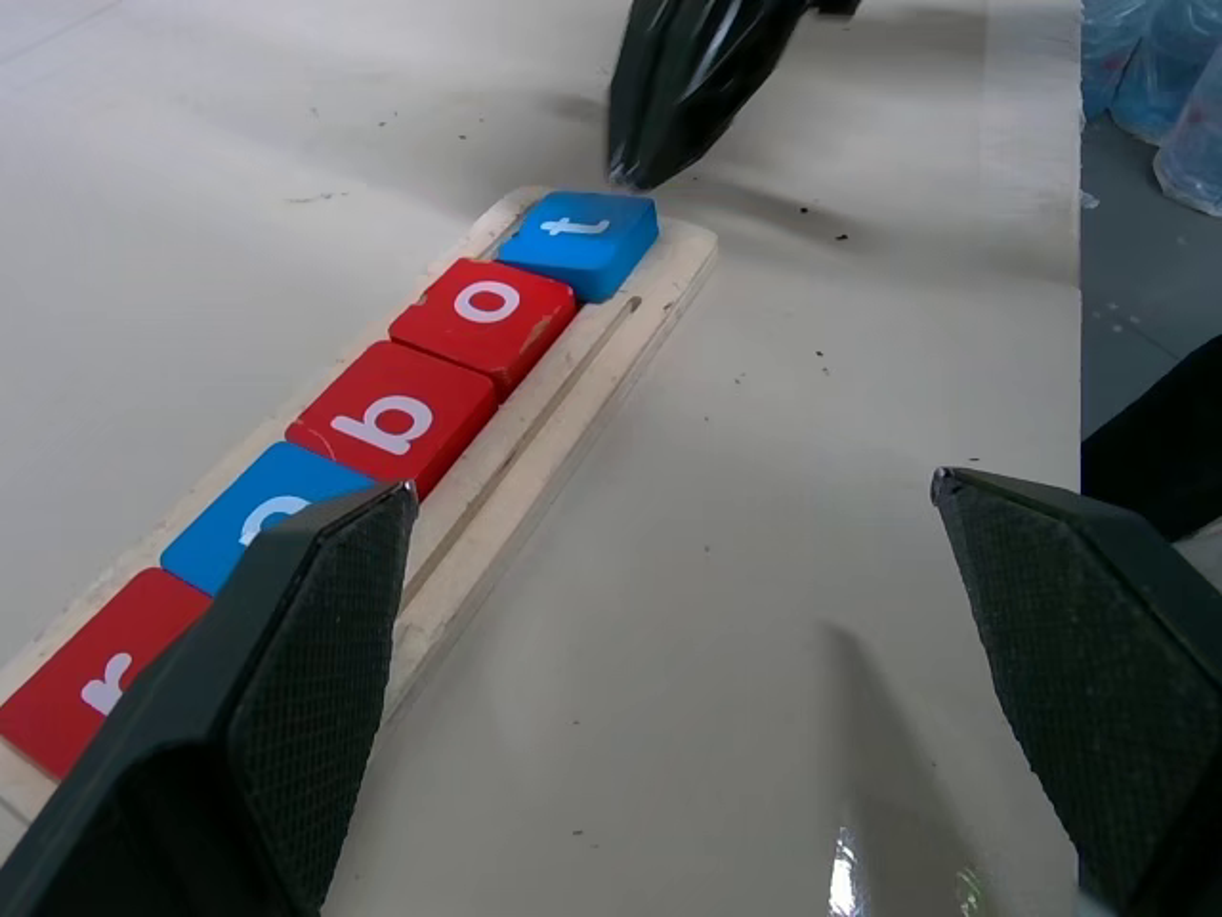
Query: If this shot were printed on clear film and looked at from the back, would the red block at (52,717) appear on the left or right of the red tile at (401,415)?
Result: Right
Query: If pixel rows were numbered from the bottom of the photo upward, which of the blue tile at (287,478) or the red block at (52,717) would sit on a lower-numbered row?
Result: The red block
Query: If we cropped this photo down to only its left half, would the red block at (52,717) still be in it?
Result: Yes
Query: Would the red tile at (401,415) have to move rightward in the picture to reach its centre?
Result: Yes
